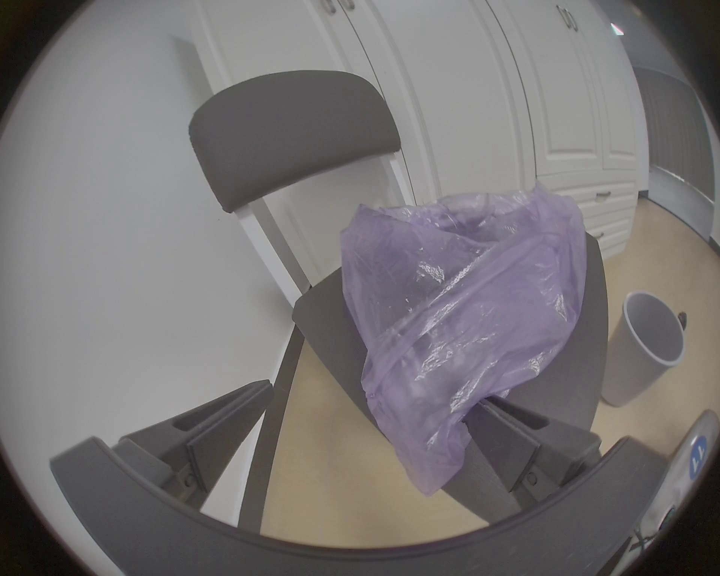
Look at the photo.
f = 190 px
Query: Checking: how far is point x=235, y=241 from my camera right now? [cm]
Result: 63.5 centimeters
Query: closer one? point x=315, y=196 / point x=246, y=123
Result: point x=246, y=123
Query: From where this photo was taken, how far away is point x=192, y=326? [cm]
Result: 40.5 centimeters
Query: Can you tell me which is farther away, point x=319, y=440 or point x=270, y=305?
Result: point x=270, y=305
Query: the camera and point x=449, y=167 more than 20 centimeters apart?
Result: yes
